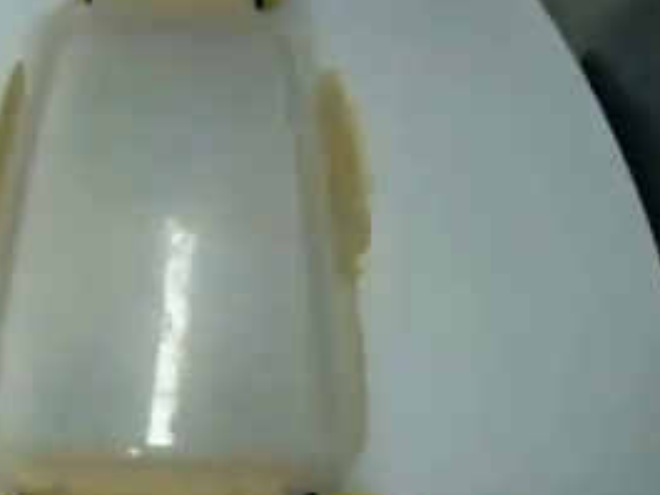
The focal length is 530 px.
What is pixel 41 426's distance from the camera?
0.116 m

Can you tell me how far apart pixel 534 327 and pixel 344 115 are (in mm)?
103

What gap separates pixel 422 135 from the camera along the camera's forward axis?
0.668ft

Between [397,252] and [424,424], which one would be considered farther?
[397,252]

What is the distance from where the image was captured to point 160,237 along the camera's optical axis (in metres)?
0.152

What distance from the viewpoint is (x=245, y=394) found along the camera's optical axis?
138mm

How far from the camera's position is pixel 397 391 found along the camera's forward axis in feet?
0.498

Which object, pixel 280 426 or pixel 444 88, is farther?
pixel 444 88

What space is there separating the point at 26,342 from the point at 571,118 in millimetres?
256

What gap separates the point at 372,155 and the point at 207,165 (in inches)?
2.37

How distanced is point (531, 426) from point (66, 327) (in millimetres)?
148

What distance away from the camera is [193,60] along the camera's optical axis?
19.0cm

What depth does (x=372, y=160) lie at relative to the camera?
7.47 inches

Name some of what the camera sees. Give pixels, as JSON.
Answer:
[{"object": "clear plastic container", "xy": [165, 242]}]

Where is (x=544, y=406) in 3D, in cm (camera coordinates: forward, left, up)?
(16.4, -7.6, -5.1)

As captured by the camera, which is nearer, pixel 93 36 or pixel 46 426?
pixel 46 426

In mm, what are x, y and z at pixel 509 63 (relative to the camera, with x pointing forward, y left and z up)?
(249, -97, 90)

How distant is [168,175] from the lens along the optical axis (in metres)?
0.163
